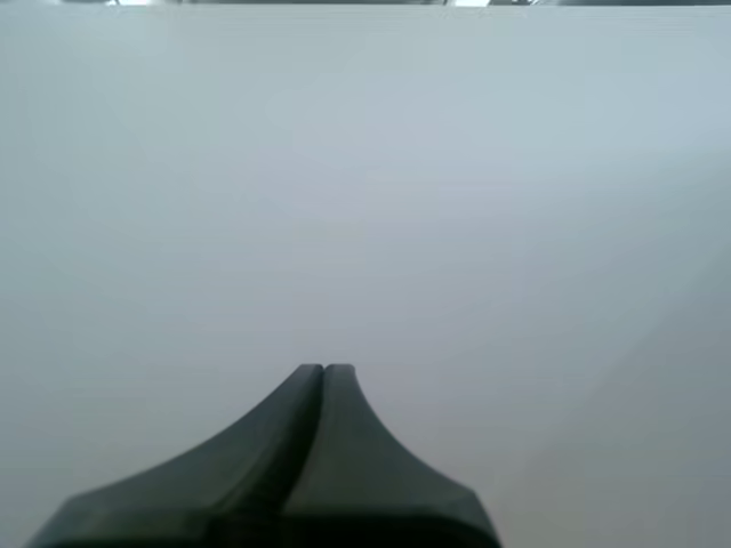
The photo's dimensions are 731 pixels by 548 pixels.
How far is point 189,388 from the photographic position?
0.435 m

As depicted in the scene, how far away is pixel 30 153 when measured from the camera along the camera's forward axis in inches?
16.18

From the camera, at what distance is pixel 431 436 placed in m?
0.470

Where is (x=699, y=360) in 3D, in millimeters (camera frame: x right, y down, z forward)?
(387, 104, 522)

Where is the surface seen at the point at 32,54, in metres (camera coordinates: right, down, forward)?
(-0.318, -0.204, 0.410)

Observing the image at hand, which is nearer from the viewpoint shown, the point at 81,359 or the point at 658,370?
the point at 81,359

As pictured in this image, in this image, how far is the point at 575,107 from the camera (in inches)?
19.79

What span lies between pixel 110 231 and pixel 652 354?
601 mm

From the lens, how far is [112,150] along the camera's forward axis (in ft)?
1.389

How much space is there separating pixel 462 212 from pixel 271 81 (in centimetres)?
24.0

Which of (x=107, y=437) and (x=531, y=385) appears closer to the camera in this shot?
(x=107, y=437)

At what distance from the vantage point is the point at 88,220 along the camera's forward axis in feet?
1.382

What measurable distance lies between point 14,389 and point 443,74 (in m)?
0.525

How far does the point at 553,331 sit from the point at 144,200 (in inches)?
17.75

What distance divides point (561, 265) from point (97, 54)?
20.62 inches

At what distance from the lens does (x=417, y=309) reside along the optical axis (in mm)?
475

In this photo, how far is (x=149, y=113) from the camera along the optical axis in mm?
428

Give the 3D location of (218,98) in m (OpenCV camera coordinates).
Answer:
(-0.154, -0.173, 0.439)

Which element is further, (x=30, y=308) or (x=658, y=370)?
(x=658, y=370)

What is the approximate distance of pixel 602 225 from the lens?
51.1 centimetres

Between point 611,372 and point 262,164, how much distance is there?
1.473 ft
